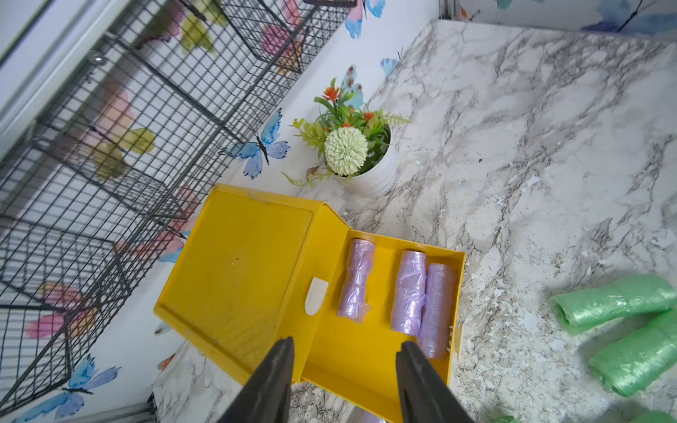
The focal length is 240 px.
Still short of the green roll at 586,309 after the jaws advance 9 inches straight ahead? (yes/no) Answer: no
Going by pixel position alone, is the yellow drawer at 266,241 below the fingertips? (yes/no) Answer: no
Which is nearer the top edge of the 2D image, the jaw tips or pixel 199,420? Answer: the jaw tips
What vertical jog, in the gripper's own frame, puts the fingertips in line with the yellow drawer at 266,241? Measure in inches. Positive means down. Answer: 2.3
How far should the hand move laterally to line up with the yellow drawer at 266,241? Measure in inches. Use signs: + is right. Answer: -3.4
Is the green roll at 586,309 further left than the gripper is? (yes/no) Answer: no
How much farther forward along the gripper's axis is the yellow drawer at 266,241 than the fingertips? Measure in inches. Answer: 6.5
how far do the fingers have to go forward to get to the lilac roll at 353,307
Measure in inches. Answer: 6.6
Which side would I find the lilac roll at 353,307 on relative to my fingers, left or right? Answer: right
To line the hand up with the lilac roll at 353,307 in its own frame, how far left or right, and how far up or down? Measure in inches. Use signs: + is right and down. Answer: (0.6, 6.2)
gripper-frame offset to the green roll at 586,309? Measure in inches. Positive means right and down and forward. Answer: (11.6, 5.3, 5.7)
